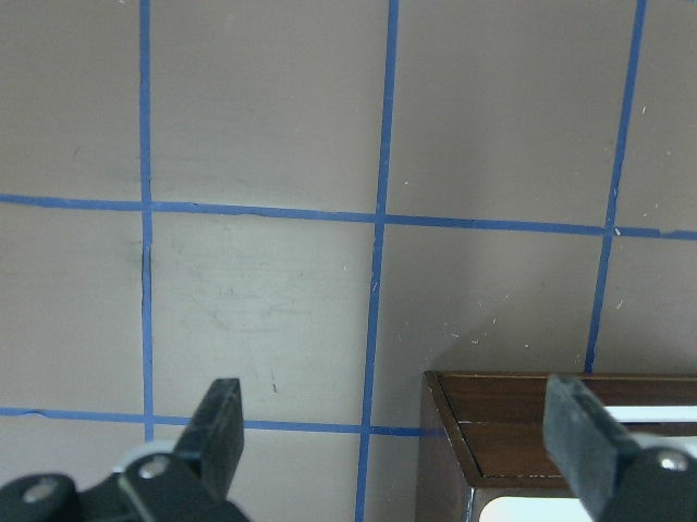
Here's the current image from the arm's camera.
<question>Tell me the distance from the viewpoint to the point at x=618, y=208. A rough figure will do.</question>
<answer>~529 millimeters.</answer>
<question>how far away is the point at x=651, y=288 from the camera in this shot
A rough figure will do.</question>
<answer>~544 millimeters.</answer>
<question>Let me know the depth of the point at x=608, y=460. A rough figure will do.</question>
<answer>~107 millimeters.</answer>
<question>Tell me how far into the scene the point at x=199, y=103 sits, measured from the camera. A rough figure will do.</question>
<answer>~505 millimeters.</answer>
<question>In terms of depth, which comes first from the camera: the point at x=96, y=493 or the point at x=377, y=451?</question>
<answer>The point at x=96, y=493.</answer>
